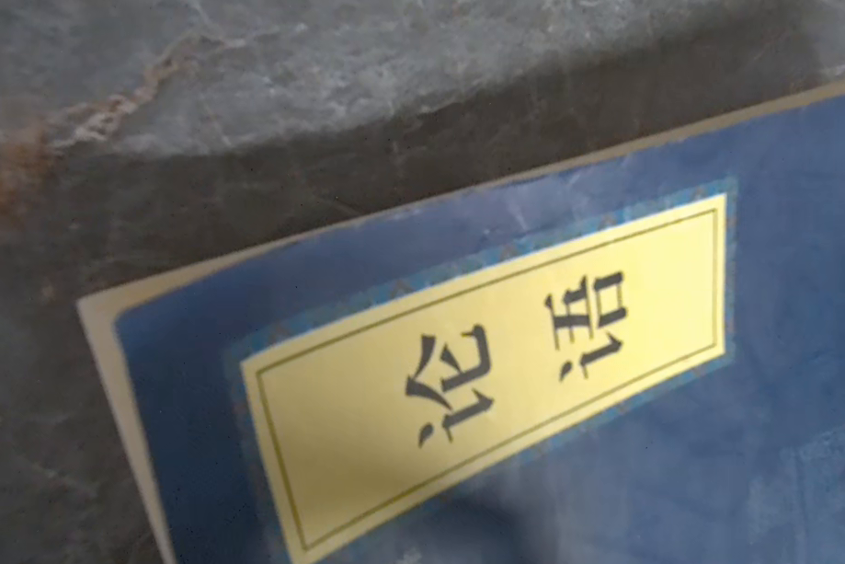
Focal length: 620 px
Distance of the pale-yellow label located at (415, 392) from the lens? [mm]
90 millimetres from the camera.
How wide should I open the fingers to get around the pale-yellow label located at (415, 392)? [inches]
Just about 1.1 inches.
